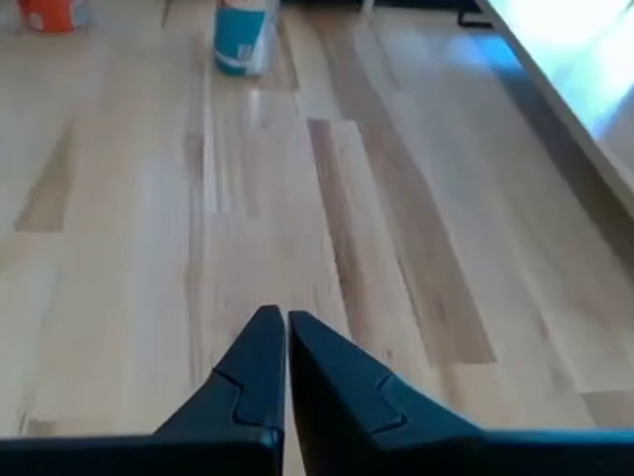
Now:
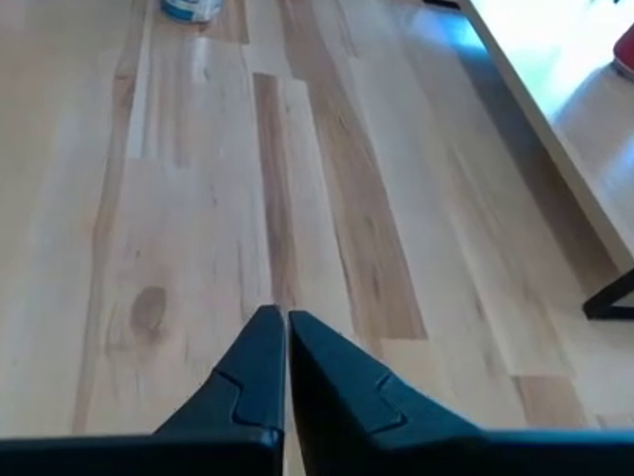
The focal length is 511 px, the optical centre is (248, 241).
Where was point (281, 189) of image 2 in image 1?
[345, 229]
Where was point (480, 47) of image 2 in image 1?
[520, 68]
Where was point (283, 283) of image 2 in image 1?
[358, 318]
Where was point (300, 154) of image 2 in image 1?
[359, 194]
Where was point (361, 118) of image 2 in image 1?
[412, 152]
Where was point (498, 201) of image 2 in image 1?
[552, 221]
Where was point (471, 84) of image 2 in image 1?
[515, 106]
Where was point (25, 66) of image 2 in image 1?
[107, 137]
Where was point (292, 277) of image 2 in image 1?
[365, 311]
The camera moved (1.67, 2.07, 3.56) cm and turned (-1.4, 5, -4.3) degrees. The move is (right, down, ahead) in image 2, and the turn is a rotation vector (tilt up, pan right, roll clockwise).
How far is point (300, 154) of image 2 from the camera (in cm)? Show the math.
Same point in image 1: (359, 194)
Lens distortion: small
With the camera's turn undone = (359, 194) rotated by (1.4, -5, 4.3) degrees = (317, 189)
Shift in y = 189 - 154 = 35 px
Pixels from centre = 189 - 241 = -52 px
Depth = (focal length * move down - pixels from centre * move ahead) / shift = (511 * 2.07 - (-52) * 3.56) / 35 = (1057.77 - (-185.12)) / 35 = 1242.89 / 35 = 35.5 cm
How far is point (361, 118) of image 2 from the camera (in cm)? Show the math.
Same point in image 1: (412, 152)
Lens distortion: small
With the camera's turn undone = (412, 152) rotated by (1.4, -5, 4.3) degrees = (371, 152)
Shift in y = 152 - 118 = 34 px
Pixels from centre = 152 - 241 = -89 px
Depth = (focal length * move down - pixels from centre * move ahead) / shift = (511 * 2.07 - (-89) * 3.56) / 34 = (1057.77 - (-316.84)) / 34 = 1374.61 / 34 = 40.4 cm
